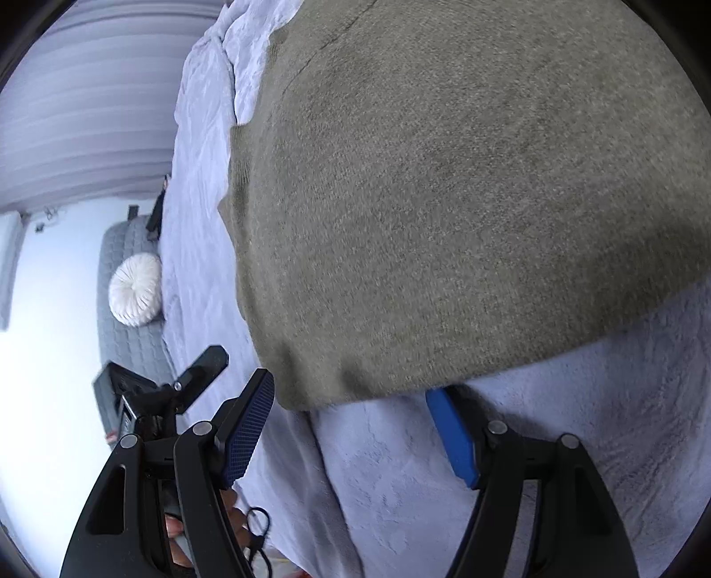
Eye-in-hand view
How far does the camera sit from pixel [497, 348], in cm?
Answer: Around 7.4 centimeters.
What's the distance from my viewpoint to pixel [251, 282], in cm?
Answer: 19.6 centimeters from the camera.
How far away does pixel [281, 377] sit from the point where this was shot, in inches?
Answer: Pixel [281, 377] sits about 7.2 inches away.
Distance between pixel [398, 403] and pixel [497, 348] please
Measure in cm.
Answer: It's about 7.0 centimeters.
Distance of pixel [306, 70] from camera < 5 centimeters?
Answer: no
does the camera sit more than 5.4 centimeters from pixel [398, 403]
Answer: yes
